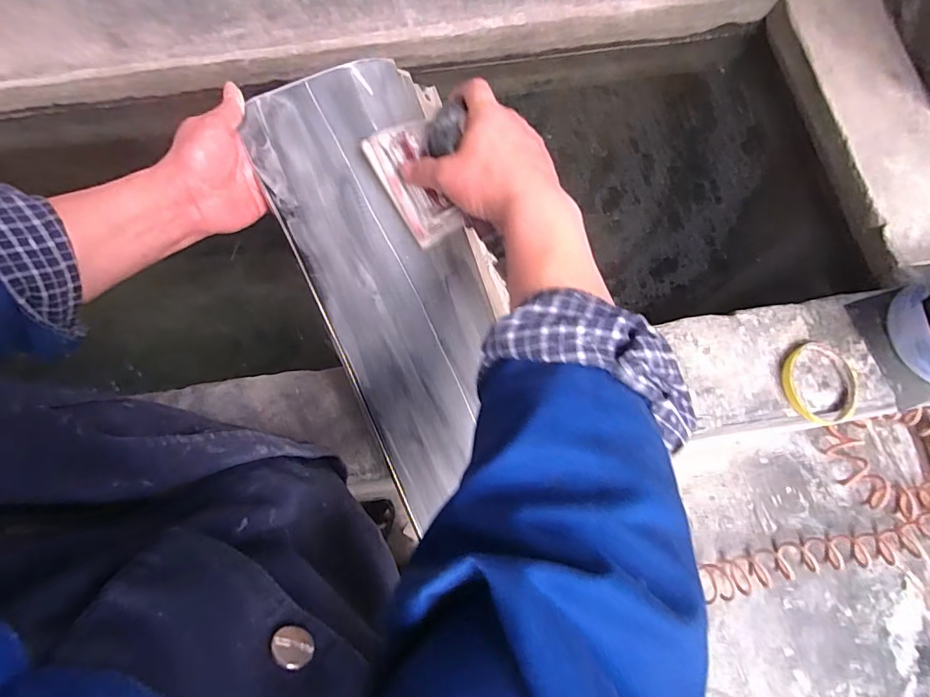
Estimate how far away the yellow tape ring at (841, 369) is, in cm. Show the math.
Edge pixels: (817, 343), (817, 426)
Physical size ~ 9.1 cm
Size in the image = 426 - 343 = 83 px
Focal length ~ 480 px
Distance = focal length * physical size / size in the image = 480 * 9.1 / 83 = 52.6 cm
